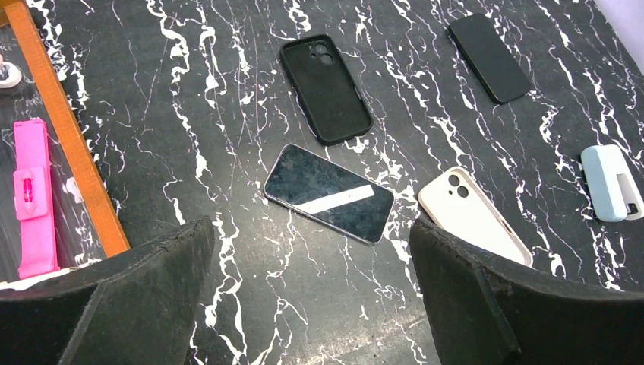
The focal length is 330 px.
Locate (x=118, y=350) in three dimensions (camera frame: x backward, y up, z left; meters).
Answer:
(-0.079, -0.040, 0.048)

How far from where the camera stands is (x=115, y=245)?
31.2 centimetres

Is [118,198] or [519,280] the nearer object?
[519,280]

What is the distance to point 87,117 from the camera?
0.37m

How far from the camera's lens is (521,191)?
1.426ft

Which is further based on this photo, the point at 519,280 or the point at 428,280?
the point at 428,280

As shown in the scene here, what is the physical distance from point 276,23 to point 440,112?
25.7cm

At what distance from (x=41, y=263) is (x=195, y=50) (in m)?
0.29

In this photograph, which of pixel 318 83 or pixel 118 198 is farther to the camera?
pixel 318 83

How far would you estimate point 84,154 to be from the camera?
0.33 m

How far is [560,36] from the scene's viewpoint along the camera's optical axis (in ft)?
1.76

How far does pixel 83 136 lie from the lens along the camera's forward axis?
14.17 inches

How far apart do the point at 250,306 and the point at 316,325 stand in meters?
0.07

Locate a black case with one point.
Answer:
(325, 87)

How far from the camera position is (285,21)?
1.481 feet

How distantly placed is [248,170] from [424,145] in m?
0.23

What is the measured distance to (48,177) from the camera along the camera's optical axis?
1.043 feet

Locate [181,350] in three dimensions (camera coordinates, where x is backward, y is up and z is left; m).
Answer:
(-0.115, -0.058, 0.047)
